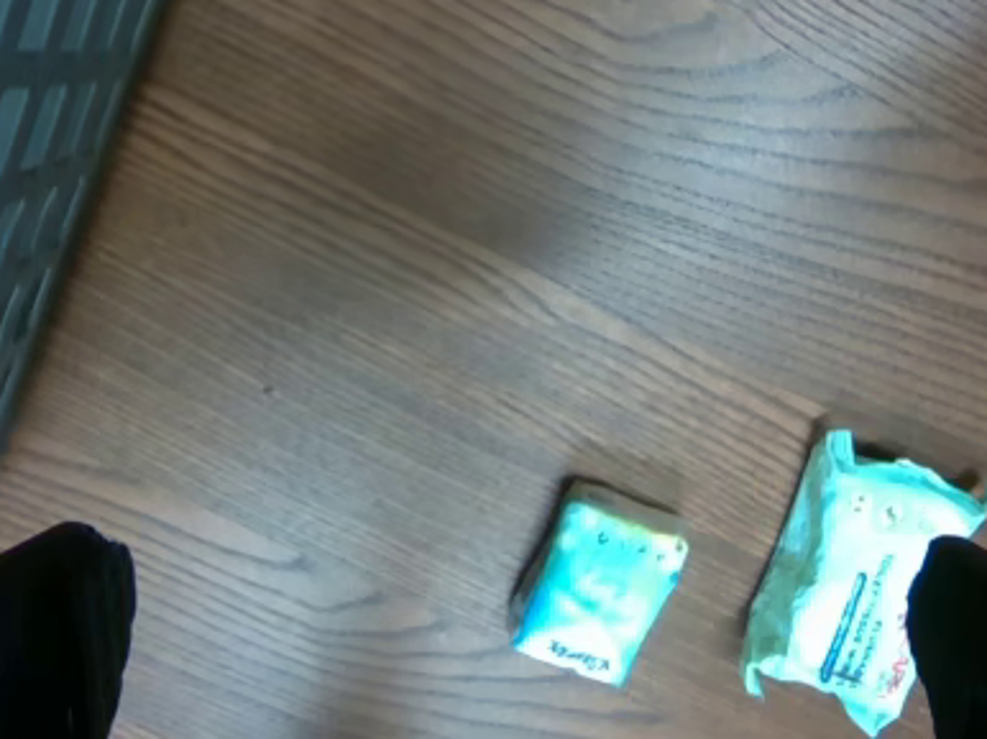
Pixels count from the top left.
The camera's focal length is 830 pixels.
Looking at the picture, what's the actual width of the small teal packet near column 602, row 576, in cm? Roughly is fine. 5
